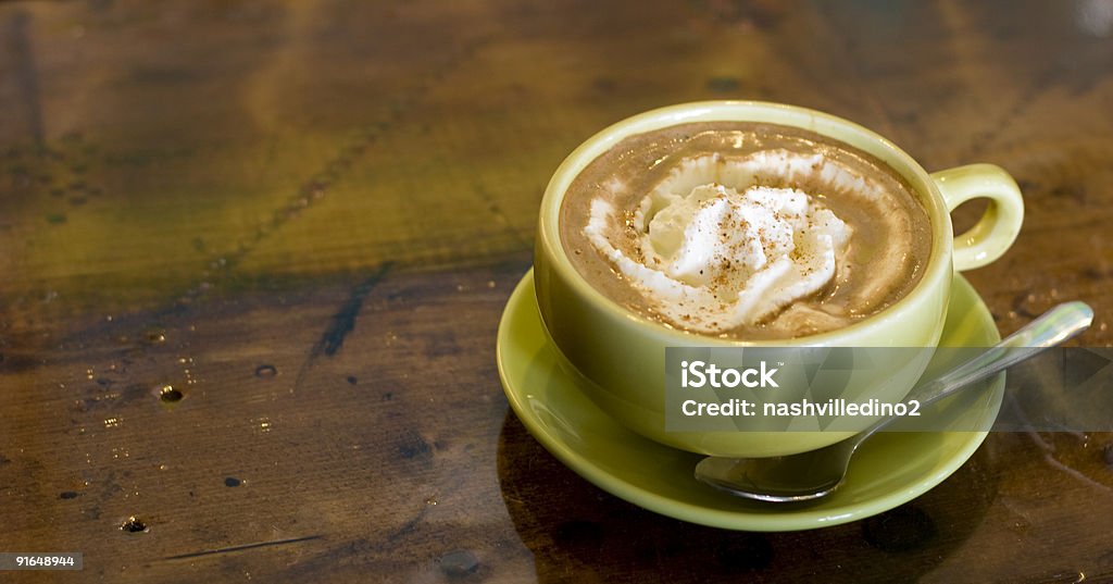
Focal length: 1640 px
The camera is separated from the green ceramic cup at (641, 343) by 451 mm.
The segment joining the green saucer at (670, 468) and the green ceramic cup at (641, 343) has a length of 47 mm.
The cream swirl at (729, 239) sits 490 mm from the camera.
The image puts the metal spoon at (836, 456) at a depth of 475 mm.
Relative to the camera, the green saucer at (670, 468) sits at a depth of 477 mm.
